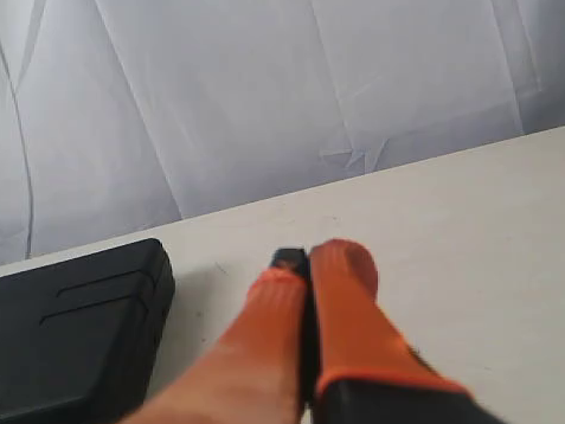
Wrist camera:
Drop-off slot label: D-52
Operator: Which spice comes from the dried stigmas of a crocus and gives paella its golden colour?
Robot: saffron
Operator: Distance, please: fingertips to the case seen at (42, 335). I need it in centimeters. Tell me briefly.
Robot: The separation between the fingertips and the case seen at (42, 335) measures 40.5 centimeters.
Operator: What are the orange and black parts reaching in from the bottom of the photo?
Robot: They are the fingers of a gripper.
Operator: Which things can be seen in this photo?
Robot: black boxy object, gripper fingers, pale flat surface, grey sheet
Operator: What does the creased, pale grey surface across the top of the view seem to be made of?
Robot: thin fabric or plastic sheeting
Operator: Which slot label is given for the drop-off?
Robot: The drop-off slot label is D-52.
